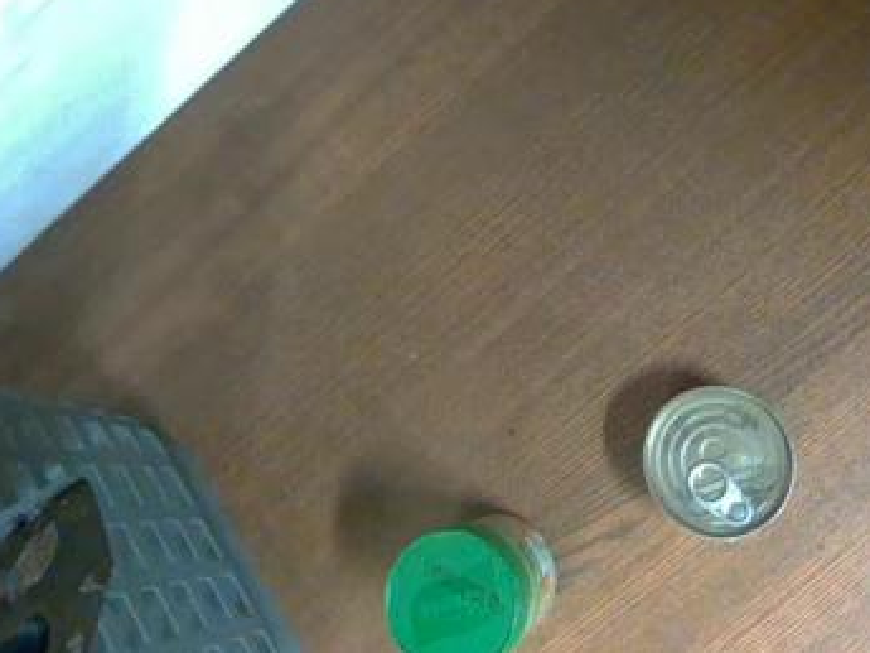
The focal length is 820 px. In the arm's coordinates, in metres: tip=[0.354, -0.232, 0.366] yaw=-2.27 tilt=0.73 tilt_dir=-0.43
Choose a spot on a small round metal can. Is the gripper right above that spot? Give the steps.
Small round metal can: pixel (719, 452)
Spot straight below the gripper: (692, 464)
Error right in the image ≈ 0.015 m
Error up in the image ≈ 0.006 m
Image right, in the arm's axes = (cos(yaw), sin(yaw)) = (cos(-2.27), sin(-2.27)) = (-0.644, -0.765)
Image up, in the arm's axes = (-sin(yaw), cos(yaw)) = (0.765, -0.644)
Move = error right · image right + error up · image up = 0.015 · (-0.644, -0.765) + 0.006 · (0.765, -0.644) = (-0.005, -0.015) m
Goal = tip + move = (0.354, -0.232) + (-0.005, -0.015) = (0.349, -0.247) m
Distance to move = √((-0.005)² + (-0.015)²) = 0.016 m
Lined up (within 0.02 m)? 0.016 < 0.02, so yes
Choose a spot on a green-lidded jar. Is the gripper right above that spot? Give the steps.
Green-lidded jar: pixel (472, 586)
Spot straight below the gripper: (692, 464)
Error right in the image ≈ -0.099 m
Error up in the image ≈ -0.056 m
Image right, in the arm's axes = (cos(yaw), sin(yaw)) = (cos(-2.27), sin(-2.27)) = (-0.644, -0.765)
Image up, in the arm's axes = (-sin(yaw), cos(yaw)) = (0.765, -0.644)
Move = error right · image right + error up · image up = -0.099 · (-0.644, -0.765) + (-0.056) · (0.765, -0.644) = (0.021, 0.112) m
Goal = tip + move = (0.354, -0.232) + (0.021, 0.112) = (0.375, -0.120) m
Distance to move = √(0.021² + 0.112²) = 0.114 m
Lined up (within 0.02 m)? 0.114 ≥ 0.02, so no
